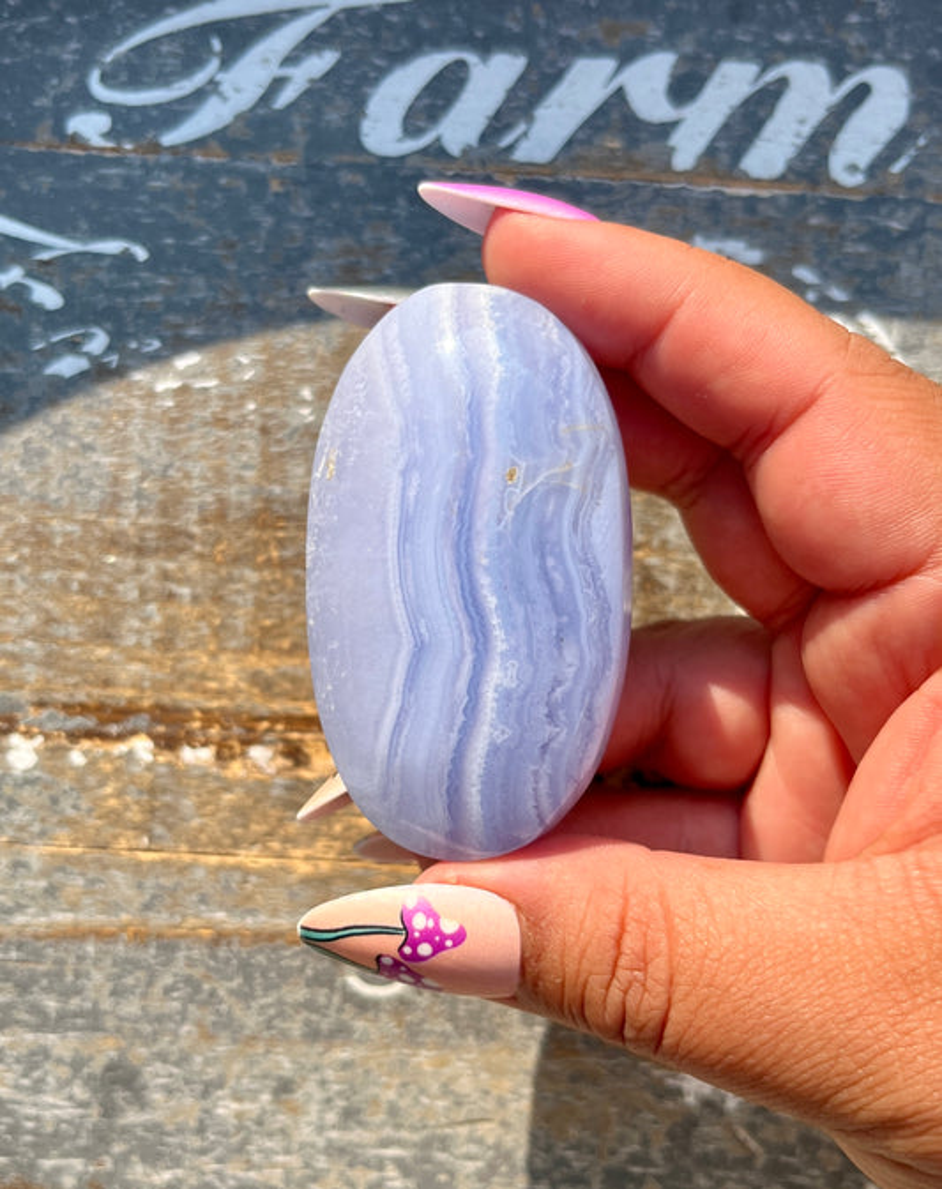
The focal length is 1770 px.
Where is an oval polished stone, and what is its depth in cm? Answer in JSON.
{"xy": [467, 571], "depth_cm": 21.3}
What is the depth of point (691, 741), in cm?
25.7
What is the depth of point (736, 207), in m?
0.281
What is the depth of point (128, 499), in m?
0.279
